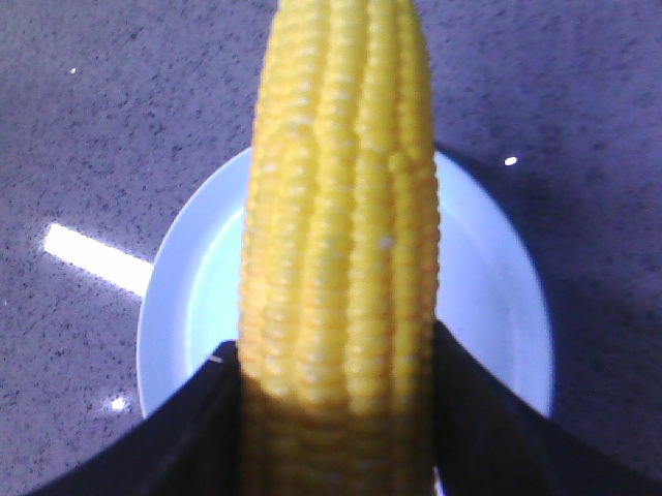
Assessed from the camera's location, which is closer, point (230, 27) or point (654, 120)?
point (654, 120)

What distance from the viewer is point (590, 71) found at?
0.200m

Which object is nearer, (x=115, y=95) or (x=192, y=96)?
(x=192, y=96)

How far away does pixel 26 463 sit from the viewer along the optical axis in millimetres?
290

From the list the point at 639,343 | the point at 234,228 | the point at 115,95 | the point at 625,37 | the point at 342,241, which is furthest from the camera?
the point at 115,95

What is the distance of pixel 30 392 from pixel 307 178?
286mm

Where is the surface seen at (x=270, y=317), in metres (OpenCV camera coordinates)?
(-0.010, 0.015, 0.092)

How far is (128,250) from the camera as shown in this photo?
288 mm

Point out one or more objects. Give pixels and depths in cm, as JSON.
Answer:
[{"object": "plate", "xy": [186, 301], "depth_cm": 25.3}]

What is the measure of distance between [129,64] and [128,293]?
14.4cm

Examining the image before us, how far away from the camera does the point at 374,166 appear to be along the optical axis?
94 millimetres

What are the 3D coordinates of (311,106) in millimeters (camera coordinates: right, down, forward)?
(-3, -25, 98)

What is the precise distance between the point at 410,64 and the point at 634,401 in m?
0.142

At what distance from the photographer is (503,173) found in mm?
206

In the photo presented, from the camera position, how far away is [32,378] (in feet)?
0.990

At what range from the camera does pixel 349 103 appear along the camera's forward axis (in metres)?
0.097

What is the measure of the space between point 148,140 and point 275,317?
0.238 metres

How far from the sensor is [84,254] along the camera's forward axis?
0.995ft
